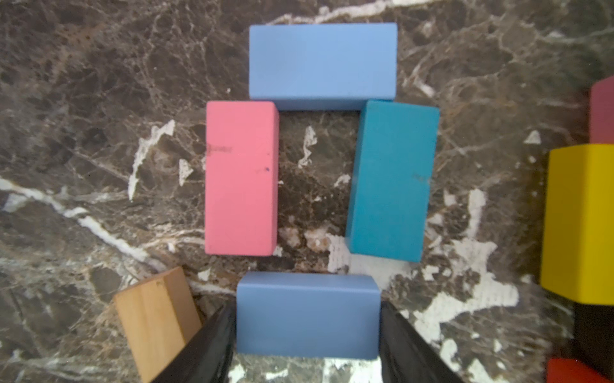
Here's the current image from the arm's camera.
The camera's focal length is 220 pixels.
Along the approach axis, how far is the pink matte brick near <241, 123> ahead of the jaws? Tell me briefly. Estimated 29 millimetres.
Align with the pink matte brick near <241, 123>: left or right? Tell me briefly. For the pink matte brick near <241, 123>, it's left.
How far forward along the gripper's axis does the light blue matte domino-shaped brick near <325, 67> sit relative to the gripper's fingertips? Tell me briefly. That'd be 37 millimetres.
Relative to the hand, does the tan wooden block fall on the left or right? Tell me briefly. That's left.
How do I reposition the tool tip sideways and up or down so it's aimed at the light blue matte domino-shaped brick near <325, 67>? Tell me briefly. The offset is 7 millimetres right and 91 millimetres up.
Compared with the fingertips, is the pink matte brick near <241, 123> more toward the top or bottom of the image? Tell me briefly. The pink matte brick near <241, 123> is closer to the top edge than the fingertips.
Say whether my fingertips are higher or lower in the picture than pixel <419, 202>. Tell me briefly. The fingertips are lower in the picture.
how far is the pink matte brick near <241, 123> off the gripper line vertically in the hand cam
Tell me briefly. 72 millimetres up in the tool frame.
